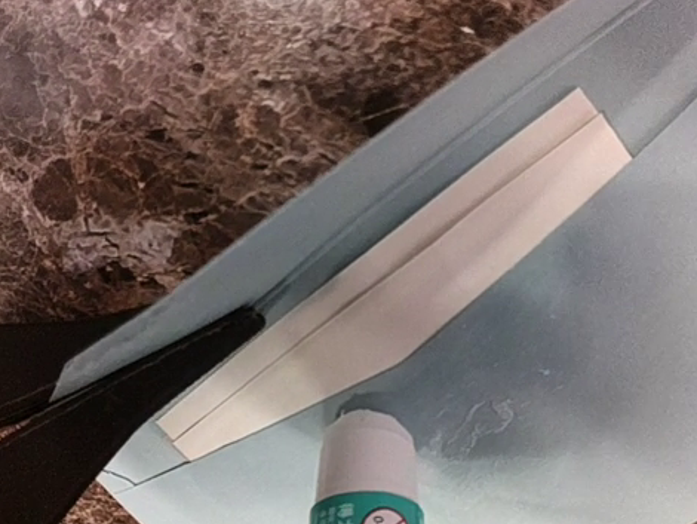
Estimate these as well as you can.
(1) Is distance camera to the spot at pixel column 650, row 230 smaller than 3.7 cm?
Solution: No.
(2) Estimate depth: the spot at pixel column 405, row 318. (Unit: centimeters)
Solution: 10.1 cm, roughly.
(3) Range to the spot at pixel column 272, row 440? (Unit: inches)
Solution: I'd estimate 4.6 in.
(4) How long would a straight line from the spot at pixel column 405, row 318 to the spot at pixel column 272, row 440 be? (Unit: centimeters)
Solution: 4.6 cm or so.
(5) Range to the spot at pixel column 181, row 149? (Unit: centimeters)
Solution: Around 10.4 cm.
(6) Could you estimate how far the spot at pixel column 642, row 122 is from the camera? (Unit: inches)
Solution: Roughly 3.2 in from the viewpoint.
